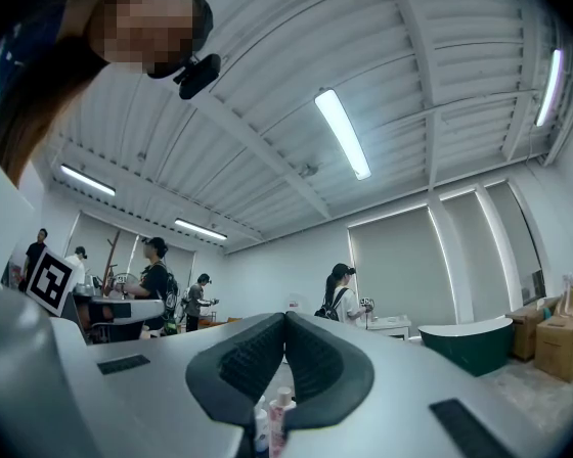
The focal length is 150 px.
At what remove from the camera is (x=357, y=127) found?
5.495 ft

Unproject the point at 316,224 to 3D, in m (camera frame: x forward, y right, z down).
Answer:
(3.497, 0.691, -0.107)

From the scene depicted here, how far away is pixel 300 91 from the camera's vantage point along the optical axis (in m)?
1.328

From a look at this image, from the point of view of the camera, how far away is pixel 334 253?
3.246m

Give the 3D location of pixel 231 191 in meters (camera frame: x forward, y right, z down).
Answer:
(2.789, -1.033, -0.712)

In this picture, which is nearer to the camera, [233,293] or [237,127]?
[237,127]

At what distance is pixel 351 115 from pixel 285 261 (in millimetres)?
3330

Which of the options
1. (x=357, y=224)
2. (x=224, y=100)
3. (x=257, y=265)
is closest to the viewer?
(x=224, y=100)

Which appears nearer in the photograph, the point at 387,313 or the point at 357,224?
the point at 387,313

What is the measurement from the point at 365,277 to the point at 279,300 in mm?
2101

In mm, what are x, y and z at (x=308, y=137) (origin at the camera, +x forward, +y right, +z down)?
(1848, 289, -1196)

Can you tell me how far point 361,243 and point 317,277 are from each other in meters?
1.186

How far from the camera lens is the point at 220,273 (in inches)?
201.30

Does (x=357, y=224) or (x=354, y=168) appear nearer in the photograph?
(x=354, y=168)

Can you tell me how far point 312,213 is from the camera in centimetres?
349.9

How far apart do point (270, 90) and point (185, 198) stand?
2.625 meters

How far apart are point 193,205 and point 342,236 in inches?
129.10

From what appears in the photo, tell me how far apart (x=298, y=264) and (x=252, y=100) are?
328.1cm

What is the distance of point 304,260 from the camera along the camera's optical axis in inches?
142.39

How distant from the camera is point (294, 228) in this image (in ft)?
12.580

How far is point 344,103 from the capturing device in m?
1.424

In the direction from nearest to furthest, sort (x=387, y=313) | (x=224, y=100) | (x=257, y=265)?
(x=224, y=100) → (x=387, y=313) → (x=257, y=265)

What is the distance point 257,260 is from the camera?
14.919 feet
